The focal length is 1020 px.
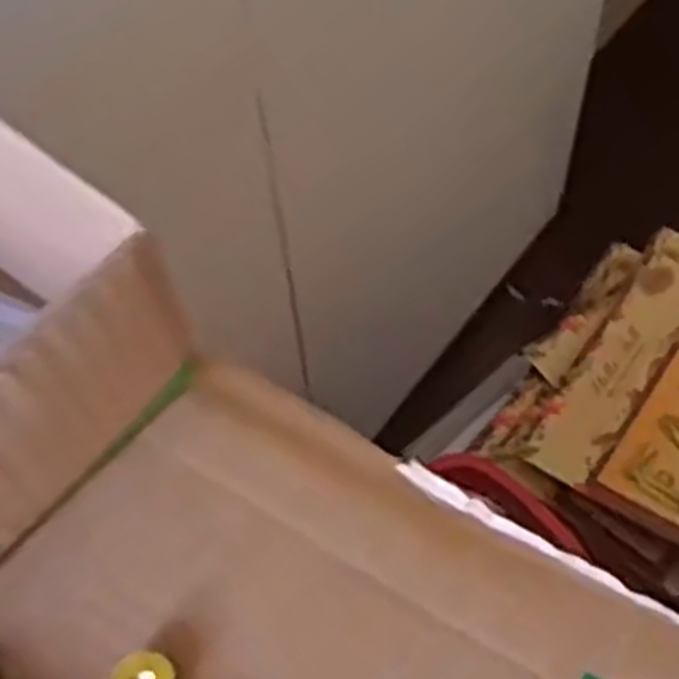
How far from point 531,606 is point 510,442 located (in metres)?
0.412

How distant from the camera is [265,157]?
2.400 feet

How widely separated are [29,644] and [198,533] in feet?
0.166

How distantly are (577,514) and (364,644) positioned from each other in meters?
0.415

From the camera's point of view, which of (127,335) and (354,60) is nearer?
(127,335)

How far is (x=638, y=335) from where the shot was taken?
2.348 feet

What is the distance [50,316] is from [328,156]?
513 mm

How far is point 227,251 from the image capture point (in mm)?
748

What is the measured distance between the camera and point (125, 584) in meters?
0.291

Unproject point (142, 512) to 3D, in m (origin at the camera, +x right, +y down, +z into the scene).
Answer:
(-0.055, 0.049, 0.303)

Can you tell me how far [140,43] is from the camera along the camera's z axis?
27.46 inches

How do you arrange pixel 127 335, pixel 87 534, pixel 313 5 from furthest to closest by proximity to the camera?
pixel 313 5 > pixel 87 534 > pixel 127 335

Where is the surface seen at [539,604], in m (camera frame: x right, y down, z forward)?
(0.055, 0.073, 0.276)

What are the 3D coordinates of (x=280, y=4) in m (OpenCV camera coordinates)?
(-0.037, -0.222, 0.686)

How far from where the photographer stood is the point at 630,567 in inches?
25.63

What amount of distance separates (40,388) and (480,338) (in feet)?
3.300

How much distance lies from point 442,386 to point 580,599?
93.5 cm

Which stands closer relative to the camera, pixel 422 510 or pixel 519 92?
pixel 422 510

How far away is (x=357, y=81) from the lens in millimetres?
716

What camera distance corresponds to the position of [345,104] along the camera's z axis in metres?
0.724

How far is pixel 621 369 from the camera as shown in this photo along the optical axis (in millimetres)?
705

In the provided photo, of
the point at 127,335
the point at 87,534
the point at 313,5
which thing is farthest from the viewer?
the point at 313,5
